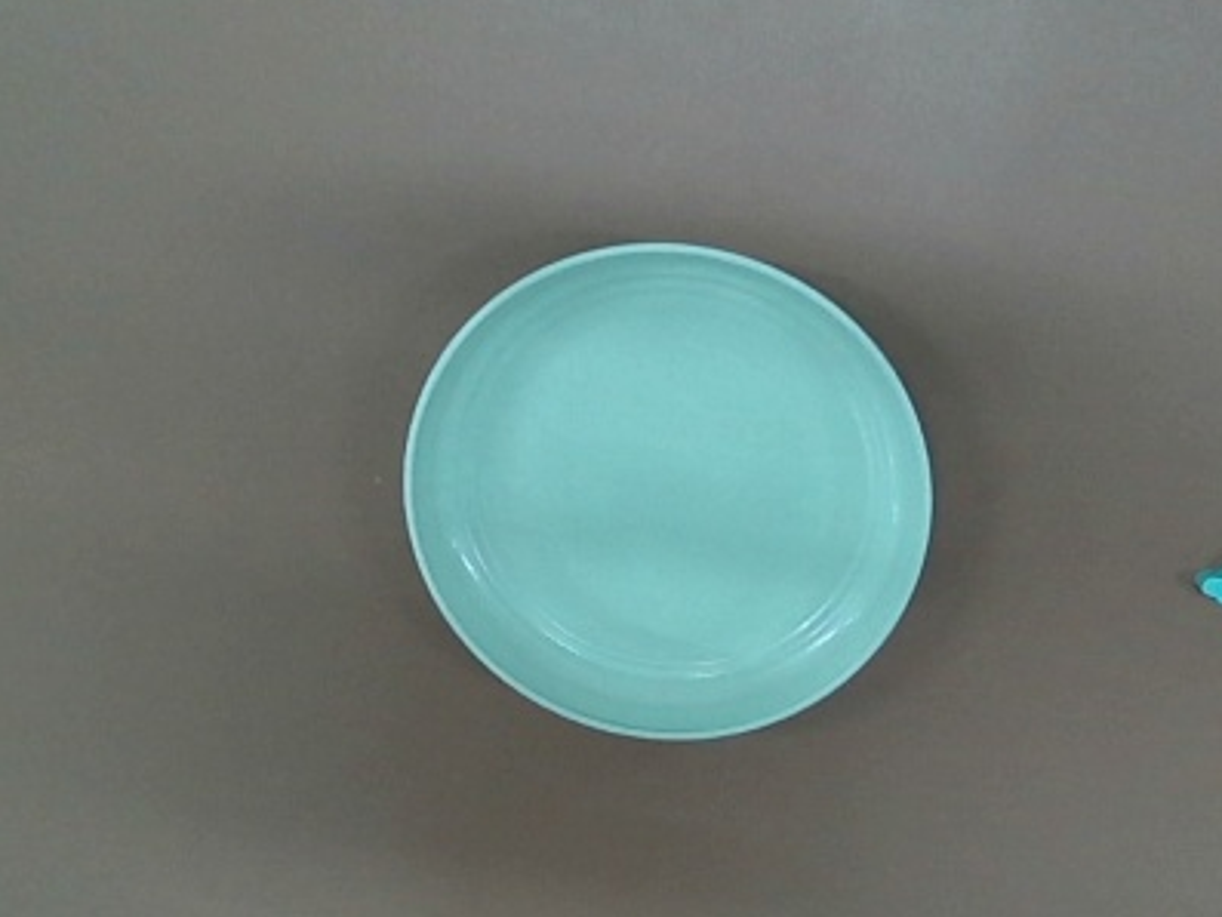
The green plate is approximately 8 in in width.
